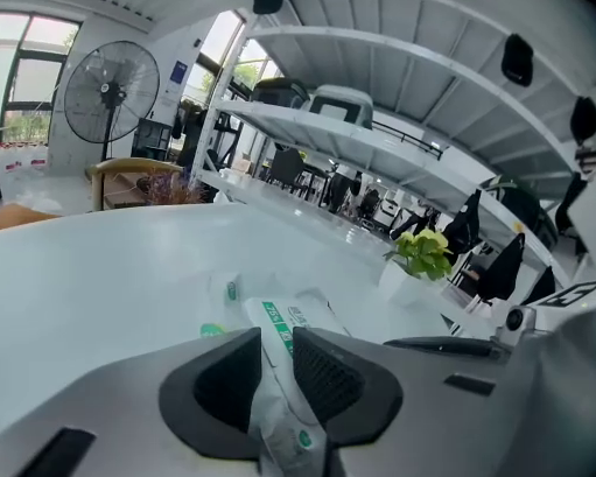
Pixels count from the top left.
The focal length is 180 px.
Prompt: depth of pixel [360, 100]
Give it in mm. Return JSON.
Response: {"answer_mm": 637}

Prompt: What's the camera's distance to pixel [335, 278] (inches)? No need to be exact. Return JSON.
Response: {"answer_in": 13}

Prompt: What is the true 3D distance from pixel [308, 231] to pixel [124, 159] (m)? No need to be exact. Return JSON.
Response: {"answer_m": 0.71}

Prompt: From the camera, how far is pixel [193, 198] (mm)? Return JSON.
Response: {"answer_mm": 547}

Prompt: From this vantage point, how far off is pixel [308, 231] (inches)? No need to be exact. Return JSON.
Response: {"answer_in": 26}

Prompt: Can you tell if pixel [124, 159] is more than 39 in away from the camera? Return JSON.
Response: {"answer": false}

